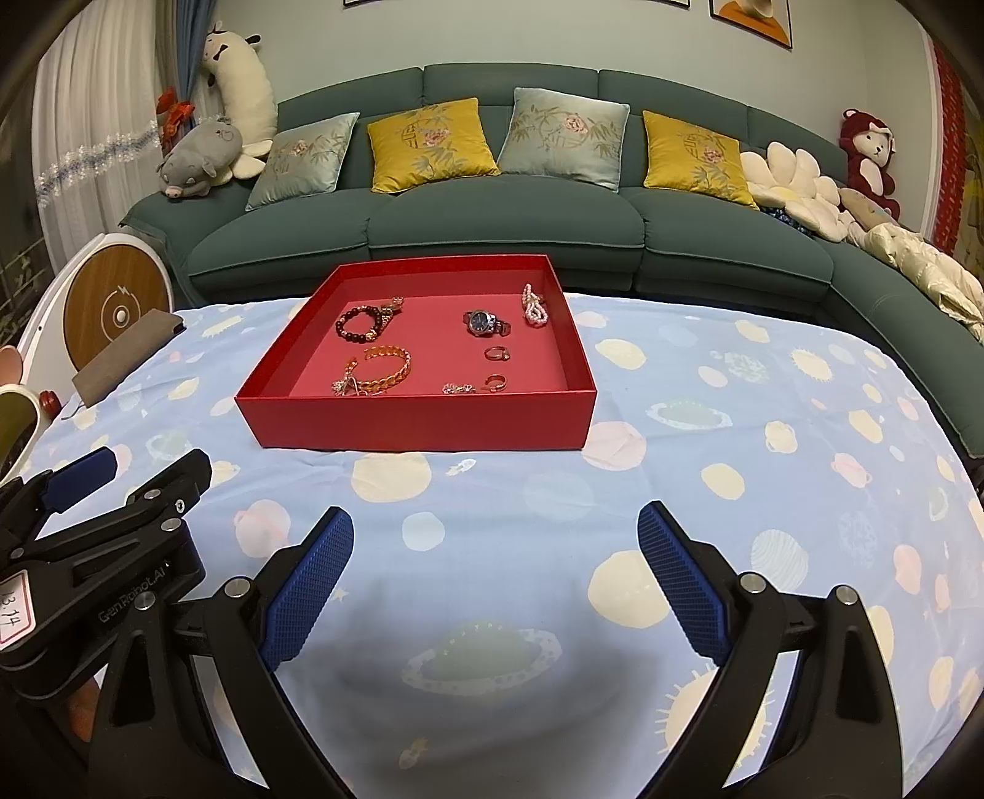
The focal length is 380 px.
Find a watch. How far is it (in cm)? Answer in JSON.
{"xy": [483, 322], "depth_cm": 35.1}
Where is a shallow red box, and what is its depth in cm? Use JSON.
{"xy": [288, 403], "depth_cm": 21.8}
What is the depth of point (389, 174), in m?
1.052
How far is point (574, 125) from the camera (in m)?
0.994
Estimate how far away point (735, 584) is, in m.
0.061
